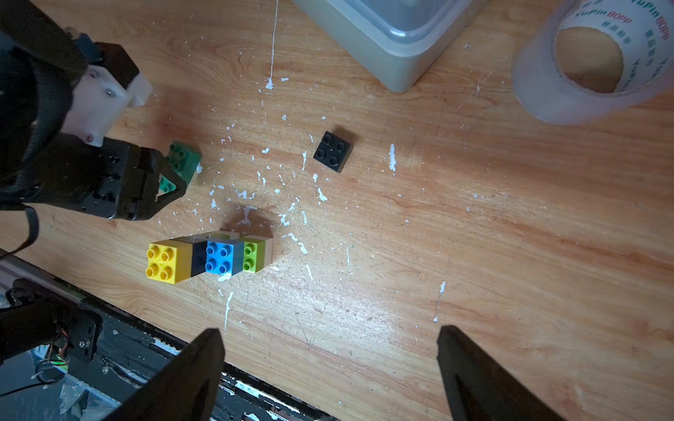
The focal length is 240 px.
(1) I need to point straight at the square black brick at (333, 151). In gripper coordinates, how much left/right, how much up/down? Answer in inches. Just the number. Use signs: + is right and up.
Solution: 0.1, 0.9
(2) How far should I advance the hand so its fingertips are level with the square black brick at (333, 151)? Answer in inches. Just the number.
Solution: 7.5
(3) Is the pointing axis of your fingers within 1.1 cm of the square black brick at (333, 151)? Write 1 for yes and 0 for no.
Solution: 0
